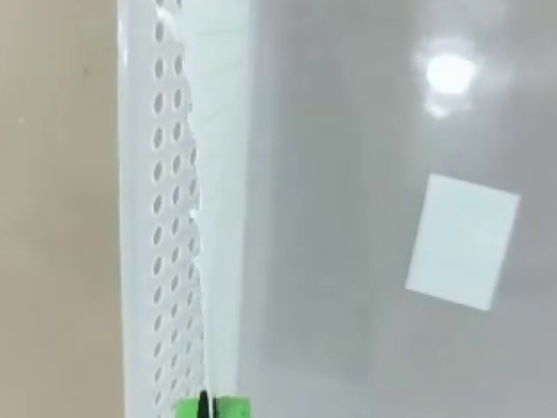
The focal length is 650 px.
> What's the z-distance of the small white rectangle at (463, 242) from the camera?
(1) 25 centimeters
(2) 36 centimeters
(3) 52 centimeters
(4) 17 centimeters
(1) 25 centimeters
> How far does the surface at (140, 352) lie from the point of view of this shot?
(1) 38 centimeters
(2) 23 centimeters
(2) 23 centimeters
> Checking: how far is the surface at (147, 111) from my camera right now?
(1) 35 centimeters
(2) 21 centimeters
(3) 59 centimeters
(2) 21 centimeters
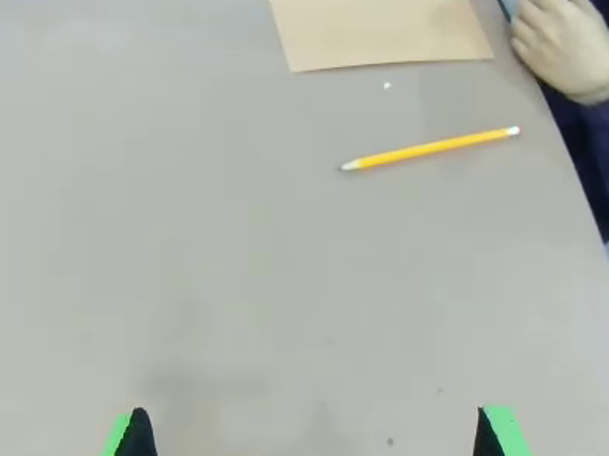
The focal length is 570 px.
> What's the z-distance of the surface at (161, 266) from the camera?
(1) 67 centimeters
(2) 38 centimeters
(2) 38 centimeters
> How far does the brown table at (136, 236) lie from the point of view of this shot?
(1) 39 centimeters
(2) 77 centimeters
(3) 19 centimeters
(1) 39 centimeters
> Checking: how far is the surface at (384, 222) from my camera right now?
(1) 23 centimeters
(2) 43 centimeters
(2) 43 centimeters
